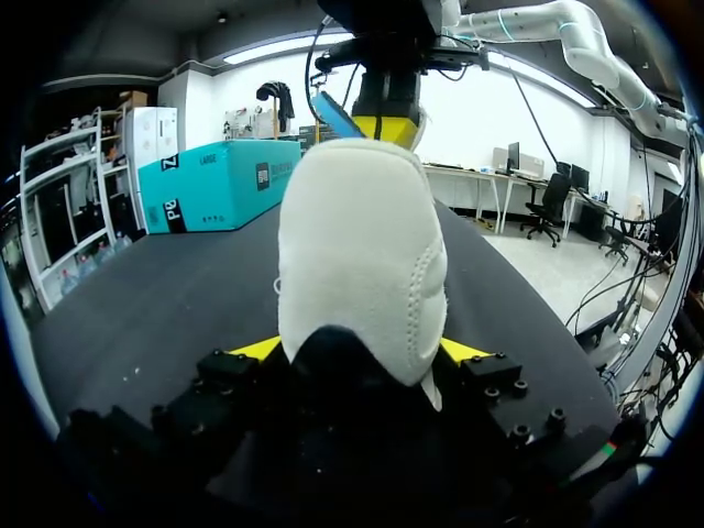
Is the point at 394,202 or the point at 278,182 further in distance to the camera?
the point at 278,182

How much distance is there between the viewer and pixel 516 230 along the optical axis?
2665 mm

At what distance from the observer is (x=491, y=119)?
245.5cm

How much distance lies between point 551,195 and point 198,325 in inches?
124.75

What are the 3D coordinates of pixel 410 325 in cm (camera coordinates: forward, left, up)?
(6.8, -1.6, -2.0)

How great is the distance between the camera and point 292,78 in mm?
2505

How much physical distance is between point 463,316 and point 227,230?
0.38 metres

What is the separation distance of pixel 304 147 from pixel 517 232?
117.47 inches

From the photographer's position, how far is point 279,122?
89.42 inches

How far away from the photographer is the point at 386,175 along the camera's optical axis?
0.07 metres

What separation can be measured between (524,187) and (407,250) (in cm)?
376.3

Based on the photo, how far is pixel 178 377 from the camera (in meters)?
0.10

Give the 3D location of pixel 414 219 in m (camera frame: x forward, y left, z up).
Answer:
(0.068, -0.017, 0.012)

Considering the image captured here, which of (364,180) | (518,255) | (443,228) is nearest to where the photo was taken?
(364,180)

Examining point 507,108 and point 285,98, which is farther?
point 507,108

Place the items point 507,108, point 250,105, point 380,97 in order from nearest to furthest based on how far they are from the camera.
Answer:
point 380,97
point 507,108
point 250,105

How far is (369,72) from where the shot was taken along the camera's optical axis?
0.456 ft

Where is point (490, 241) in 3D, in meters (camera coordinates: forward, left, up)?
(2.289, -1.481, 0.190)

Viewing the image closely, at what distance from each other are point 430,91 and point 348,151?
3.38m

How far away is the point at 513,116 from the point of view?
2361 mm

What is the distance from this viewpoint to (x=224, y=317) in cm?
16.6

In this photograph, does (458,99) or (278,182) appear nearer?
(278,182)

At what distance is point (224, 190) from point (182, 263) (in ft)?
0.47
